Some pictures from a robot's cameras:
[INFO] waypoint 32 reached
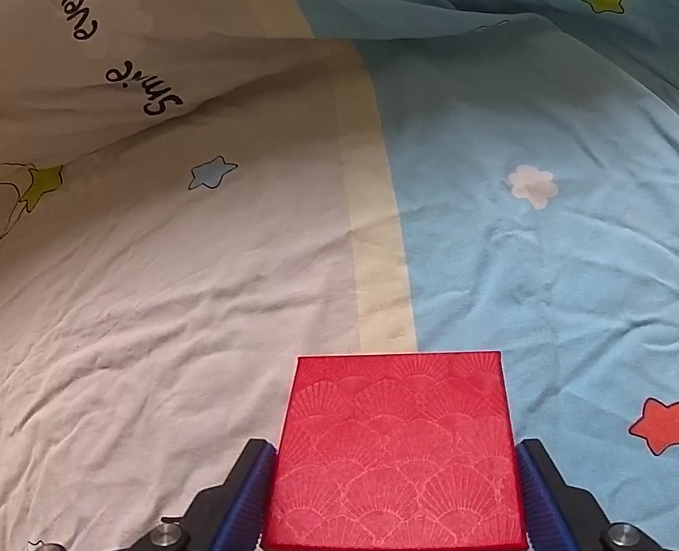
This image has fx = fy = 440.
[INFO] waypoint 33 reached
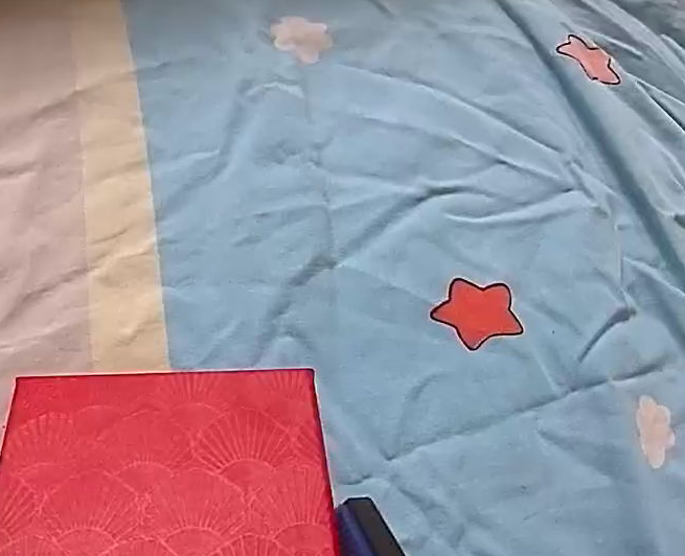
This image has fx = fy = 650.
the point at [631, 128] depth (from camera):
0.282 meters
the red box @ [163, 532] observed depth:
0.104 meters
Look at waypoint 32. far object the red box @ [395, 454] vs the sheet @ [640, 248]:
The sheet
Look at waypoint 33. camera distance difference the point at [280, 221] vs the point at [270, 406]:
0.109 meters
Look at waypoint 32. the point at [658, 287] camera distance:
0.180 meters
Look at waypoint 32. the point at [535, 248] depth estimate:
0.205 meters
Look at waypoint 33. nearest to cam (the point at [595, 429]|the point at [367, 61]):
The point at [595, 429]
